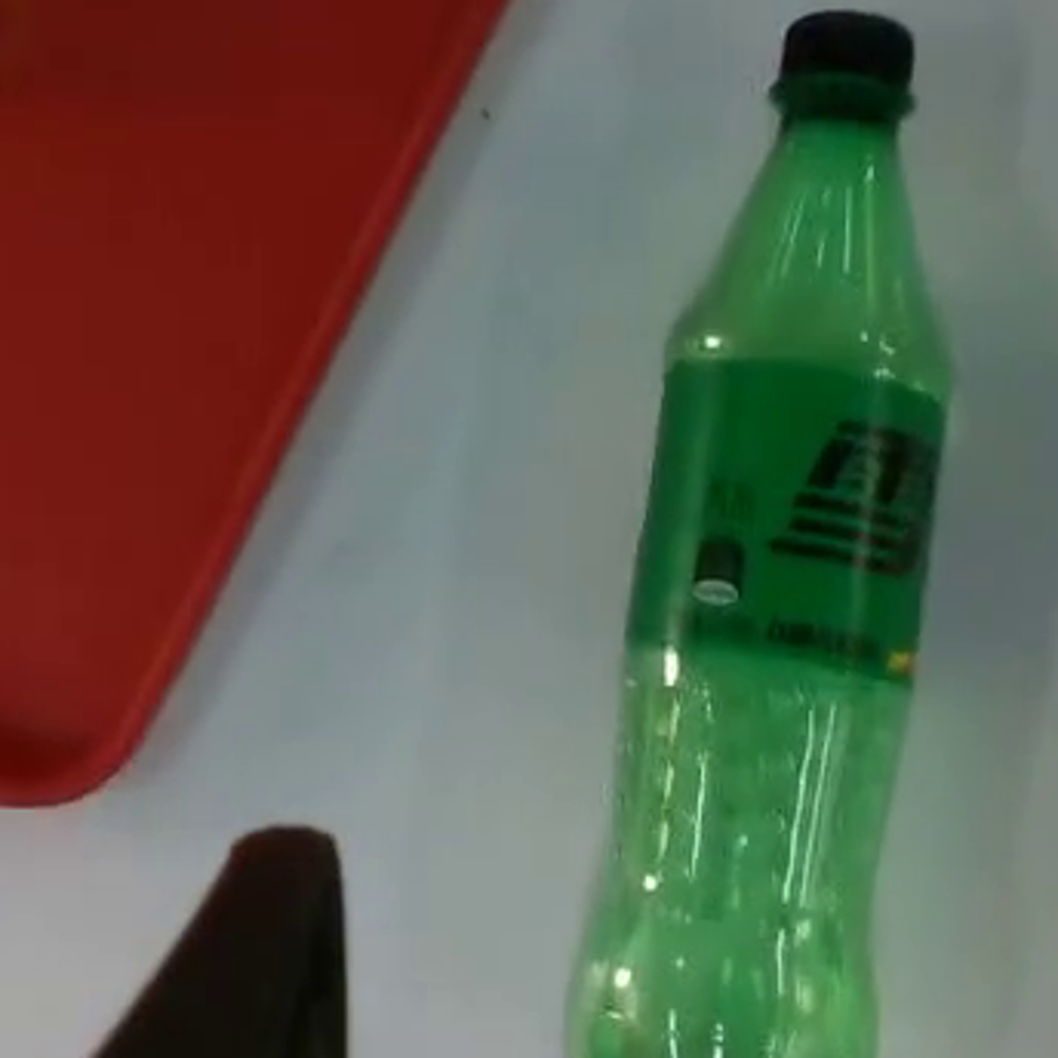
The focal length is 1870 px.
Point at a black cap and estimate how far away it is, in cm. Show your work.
Position in the image: (835, 44)
Endpoints: (787, 43), (915, 56)
Apparent size = √((915 - 787)² + (56 - 43)²) = 129 px
Actual size ≈ 2.8 cm
Depth = focal length × actual size / apparent size = 1870 × 2.8 / 129 = 40.6 cm
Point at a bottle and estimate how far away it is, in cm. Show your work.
Position in the image: (724, 1004)
Endpoints: (639, 560), (920, 591)
Apparent size = √((920 - 639)² + (591 - 560)²) = 283 px
Actual size ≈ 5.7 cm
Depth = focal length × actual size / apparent size = 1870 × 5.7 / 283 = 37.7 cm
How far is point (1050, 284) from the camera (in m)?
0.43
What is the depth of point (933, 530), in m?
0.40
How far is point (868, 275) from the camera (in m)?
0.39
